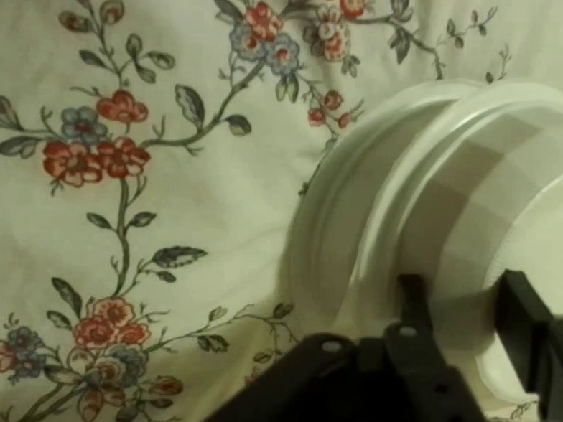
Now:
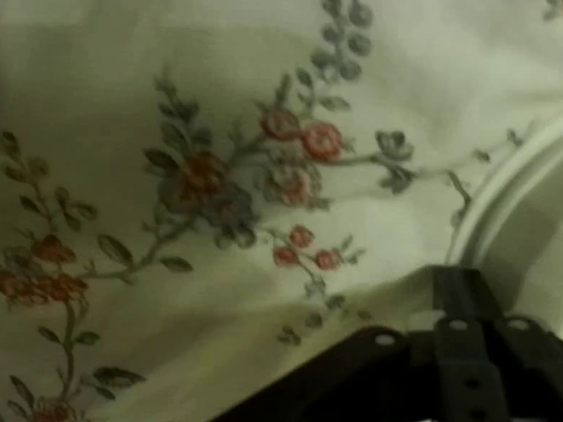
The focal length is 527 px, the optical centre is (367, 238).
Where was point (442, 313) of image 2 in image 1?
on the gripper
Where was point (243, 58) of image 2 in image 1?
out of view
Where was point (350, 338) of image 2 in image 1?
on the gripper
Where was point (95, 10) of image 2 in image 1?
out of view
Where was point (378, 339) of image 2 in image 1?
on the gripper
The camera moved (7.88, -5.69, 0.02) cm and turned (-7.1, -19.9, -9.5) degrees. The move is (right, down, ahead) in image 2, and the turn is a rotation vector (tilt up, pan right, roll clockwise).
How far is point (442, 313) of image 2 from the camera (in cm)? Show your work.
Same point in image 1: it moves with the camera, so can't triangulate
Depth ≈ 14.1 cm
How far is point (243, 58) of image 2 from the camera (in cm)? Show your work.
Same point in image 1: out of view, so can't triangulate
Depth ≈ 13.1 cm
